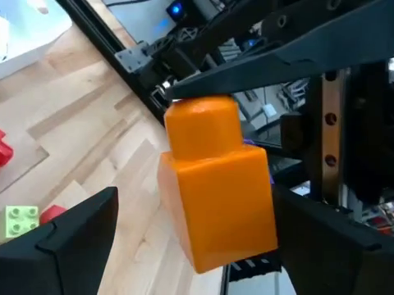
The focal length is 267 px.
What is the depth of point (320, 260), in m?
0.072
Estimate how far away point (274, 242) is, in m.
0.094
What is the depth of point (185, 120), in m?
0.086
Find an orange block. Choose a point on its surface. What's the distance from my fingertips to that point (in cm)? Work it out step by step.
Where the fingertips would meet: at (191, 196), depth ~ 11.0 cm
Orange block: at (218, 180), depth ~ 8.5 cm
Ahead = object depth - fingertip depth = 8.5 - 11.0 = -2.5 cm
Right of the fingertips ~ 0.6 cm
Down from the fingertips ~ -0.9 cm
Total distance = sqrt(ahead**2 + right**2 + down**2) = sqrt((-2.5)**2 + 0.6**2 + (-0.9)**2) = 2.7 cm
